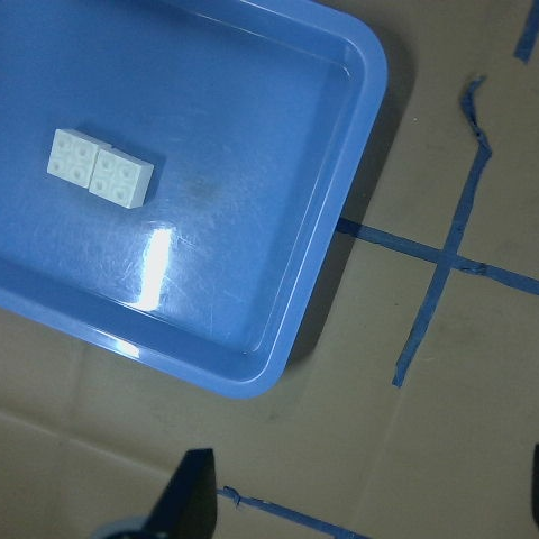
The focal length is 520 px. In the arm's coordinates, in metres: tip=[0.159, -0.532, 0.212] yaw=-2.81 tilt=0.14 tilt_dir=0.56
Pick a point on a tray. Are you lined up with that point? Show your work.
Tray: pixel (264, 225)
Where the gripper would land: (390, 306)
Error right in the image ≈ -0.088 m
Error up in the image ≈ 0.060 m
Image right, in the arm's axes = (cos(yaw), sin(yaw)) = (cos(-2.81), sin(-2.81)) = (-0.946, -0.326)
Image up, in the arm's axes = (-sin(yaw), cos(yaw)) = (0.326, -0.946)
Move = error right * image right + error up * image up = -0.088 * (-0.946, -0.326) + 0.060 * (0.326, -0.946) = (0.103, -0.028) m
Goal = tip + move = (0.159, -0.532) + (0.103, -0.028) = (0.262, -0.560) m
Distance to move = sqrt(0.103^2 + (-0.028)^2) = 0.107 m
Lined up (within 0.02 m)? 0.107 >= 0.02, so no
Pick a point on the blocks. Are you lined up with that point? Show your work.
Blocks: pixel (101, 168)
Where the gripper would land: (390, 306)
Error right in the image ≈ -0.197 m
Error up in the image ≈ 0.102 m
Image right, in the arm's axes = (cos(yaw), sin(yaw)) = (cos(-2.81), sin(-2.81)) = (-0.946, -0.326)
Image up, in the arm's axes = (-sin(yaw), cos(yaw)) = (0.326, -0.946)
Move = error right * image right + error up * image up = -0.197 * (-0.946, -0.326) + 0.102 * (0.326, -0.946) = (0.220, -0.032) m
Goal = tip + move = (0.159, -0.532) + (0.220, -0.032) = (0.379, -0.564) m
Distance to move = sqrt(0.220^2 + (-0.032)^2) = 0.222 m
Lined up (within 0.02 m)? 0.222 >= 0.02, so no
